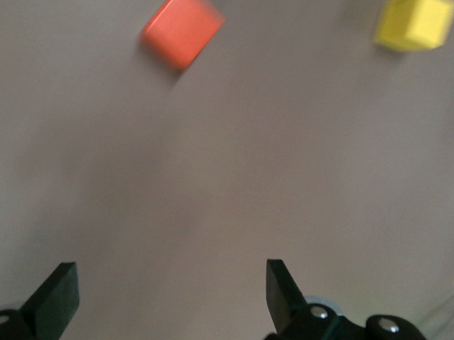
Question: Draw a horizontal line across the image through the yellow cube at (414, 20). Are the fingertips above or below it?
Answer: below

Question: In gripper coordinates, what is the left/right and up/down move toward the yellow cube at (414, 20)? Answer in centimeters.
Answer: right: 25.1 cm; up: 18.2 cm

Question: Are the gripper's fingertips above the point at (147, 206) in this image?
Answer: no

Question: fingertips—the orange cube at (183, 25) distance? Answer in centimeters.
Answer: 19.7 cm

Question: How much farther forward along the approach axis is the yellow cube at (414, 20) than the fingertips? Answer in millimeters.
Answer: 197 mm

